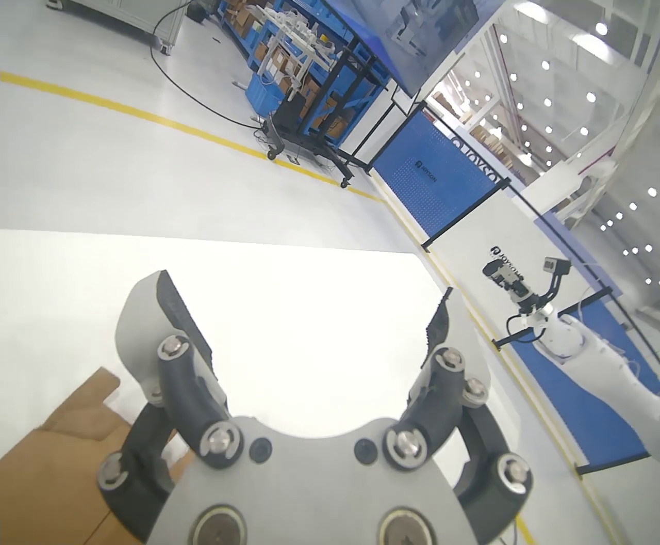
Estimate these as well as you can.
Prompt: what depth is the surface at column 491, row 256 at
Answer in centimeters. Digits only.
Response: 277.4

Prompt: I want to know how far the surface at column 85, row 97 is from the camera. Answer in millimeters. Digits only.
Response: 1201

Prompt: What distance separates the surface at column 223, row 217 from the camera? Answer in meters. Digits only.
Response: 1.304

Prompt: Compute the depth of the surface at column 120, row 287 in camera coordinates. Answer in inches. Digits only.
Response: 9.2

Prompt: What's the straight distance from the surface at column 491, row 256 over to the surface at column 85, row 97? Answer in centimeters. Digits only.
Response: 369.2

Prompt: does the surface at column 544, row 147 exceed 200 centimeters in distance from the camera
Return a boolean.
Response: True

